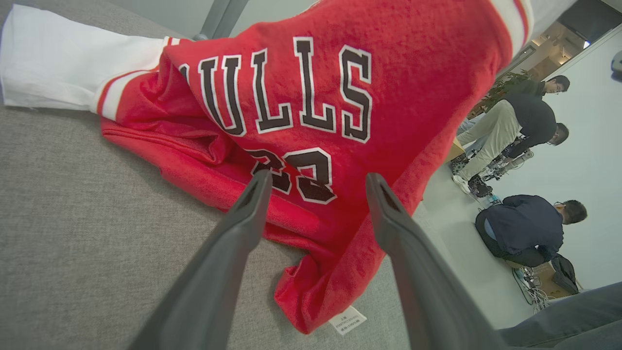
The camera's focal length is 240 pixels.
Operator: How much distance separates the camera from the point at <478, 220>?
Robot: ~2040 millimetres.
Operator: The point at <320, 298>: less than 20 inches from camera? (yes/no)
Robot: Yes.
